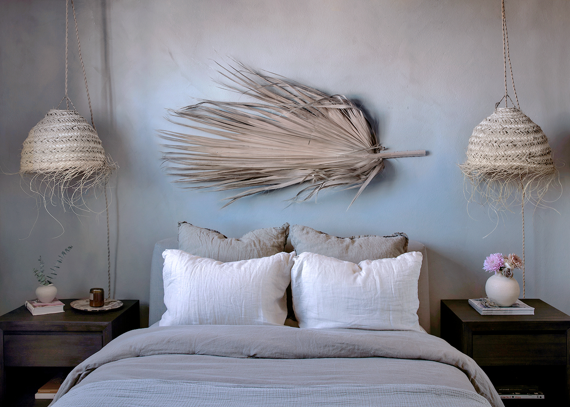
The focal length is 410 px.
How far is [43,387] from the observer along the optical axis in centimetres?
217

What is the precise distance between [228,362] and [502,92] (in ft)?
6.93

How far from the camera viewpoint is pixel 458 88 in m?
2.39

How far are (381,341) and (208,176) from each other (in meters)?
1.40

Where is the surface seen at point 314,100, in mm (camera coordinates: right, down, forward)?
(172, -606, 2416)

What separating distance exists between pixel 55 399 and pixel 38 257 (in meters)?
1.24

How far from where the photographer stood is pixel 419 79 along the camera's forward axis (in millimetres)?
2398

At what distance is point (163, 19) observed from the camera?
2.47 m

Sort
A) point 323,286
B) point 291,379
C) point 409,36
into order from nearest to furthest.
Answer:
point 291,379
point 323,286
point 409,36

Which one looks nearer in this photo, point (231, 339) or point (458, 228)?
point (231, 339)

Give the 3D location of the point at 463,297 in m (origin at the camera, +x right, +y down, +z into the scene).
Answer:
(1.07, 0.57, 2.45)

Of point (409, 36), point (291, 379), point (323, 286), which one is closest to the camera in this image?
point (291, 379)

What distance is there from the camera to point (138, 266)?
252cm

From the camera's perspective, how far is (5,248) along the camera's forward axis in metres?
2.54

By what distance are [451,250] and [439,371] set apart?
3.74 ft

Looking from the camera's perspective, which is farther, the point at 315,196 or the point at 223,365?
the point at 315,196

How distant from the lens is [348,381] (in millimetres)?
1330

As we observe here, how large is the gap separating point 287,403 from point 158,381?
423 millimetres

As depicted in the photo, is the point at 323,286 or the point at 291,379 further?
the point at 323,286

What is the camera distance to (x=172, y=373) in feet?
4.52

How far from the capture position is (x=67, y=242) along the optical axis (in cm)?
254

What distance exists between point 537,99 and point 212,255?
80.9 inches

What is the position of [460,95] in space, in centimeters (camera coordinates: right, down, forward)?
(102, -63, 239)
